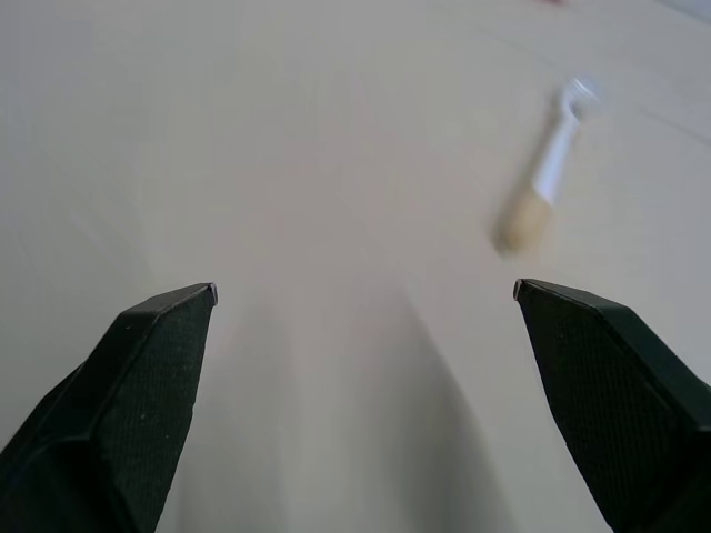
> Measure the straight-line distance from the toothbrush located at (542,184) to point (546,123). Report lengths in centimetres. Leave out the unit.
5.1
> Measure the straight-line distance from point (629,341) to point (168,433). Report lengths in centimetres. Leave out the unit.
7.6
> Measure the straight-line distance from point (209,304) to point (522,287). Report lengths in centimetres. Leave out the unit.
7.3
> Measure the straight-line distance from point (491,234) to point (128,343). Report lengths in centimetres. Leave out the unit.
14.2
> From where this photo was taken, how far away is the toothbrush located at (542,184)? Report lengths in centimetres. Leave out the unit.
19.0
